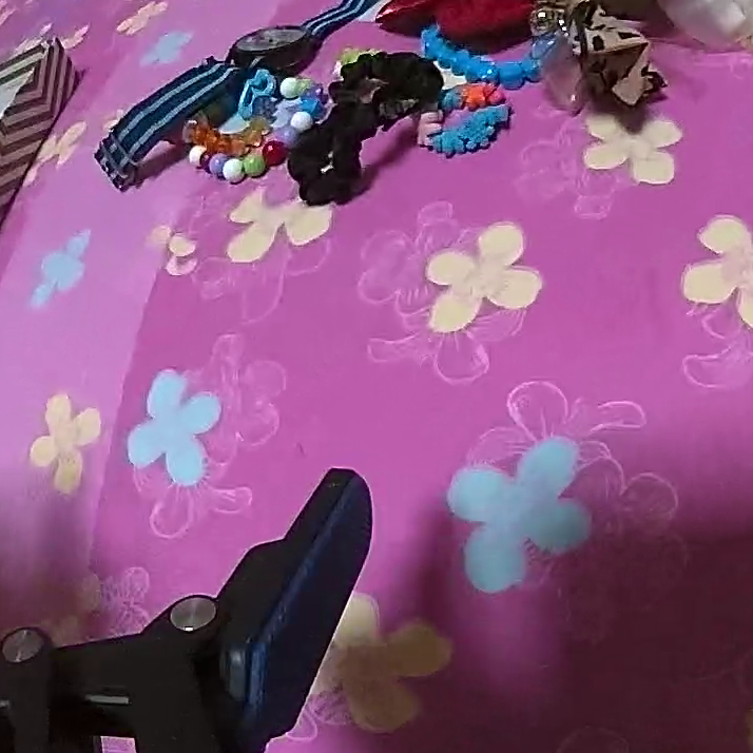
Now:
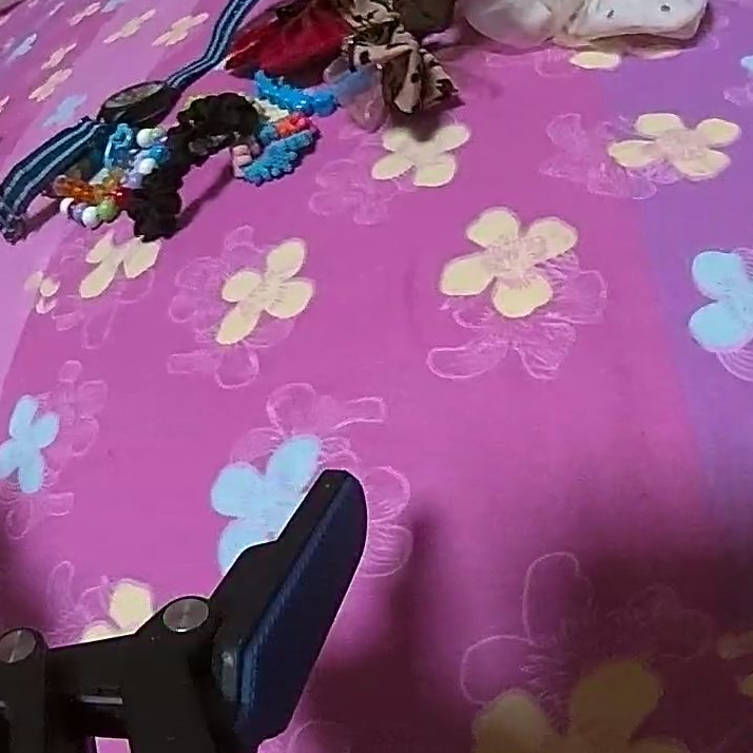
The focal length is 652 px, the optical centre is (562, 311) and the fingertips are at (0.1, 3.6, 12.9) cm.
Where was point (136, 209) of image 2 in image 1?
[302, 169]
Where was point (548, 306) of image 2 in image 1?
out of view
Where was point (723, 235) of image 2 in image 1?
out of view
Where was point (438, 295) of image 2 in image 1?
[682, 300]
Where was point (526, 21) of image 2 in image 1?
[723, 22]
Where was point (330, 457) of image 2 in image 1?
[589, 462]
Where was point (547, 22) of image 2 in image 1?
[741, 26]
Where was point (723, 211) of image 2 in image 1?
out of view
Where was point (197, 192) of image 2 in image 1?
[374, 157]
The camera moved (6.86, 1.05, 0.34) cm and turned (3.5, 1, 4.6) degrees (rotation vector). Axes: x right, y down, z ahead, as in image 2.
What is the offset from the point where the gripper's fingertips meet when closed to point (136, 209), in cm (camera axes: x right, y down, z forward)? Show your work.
Match in image 1: (302, 169)
Lens distortion: too large to triangulate
Depth by eye ≈ 22.0 cm
Right of the camera ≈ -17.2 cm
Down from the camera ≈ -4.1 cm
From the fingertips = (right, down, depth) - fingertips = (-17.2, -4.1, 22.0) - (0.1, 3.6, 12.9) = (-17.3, -7.7, 9.1) cm
Between the fingers? no
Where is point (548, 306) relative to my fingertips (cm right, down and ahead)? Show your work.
Match in image 1: out of view, so can't triangulate
Depth by eye ≈ 18.2 cm
Right of the camera = (x - centre x) * depth / focal length = (548 - 562) * 18.2 / 652 = -0.4 cm
Down from the camera = (y - centre y) * depth / focal length = (306 - 311) * 18.2 / 652 = -0.1 cm
From the fingertips = (right, down, depth) - fingertips = (-0.4, -0.1, 18.2) - (0.1, 3.6, 12.9) = (-0.5, -3.7, 5.3) cm
Between the fingers? no
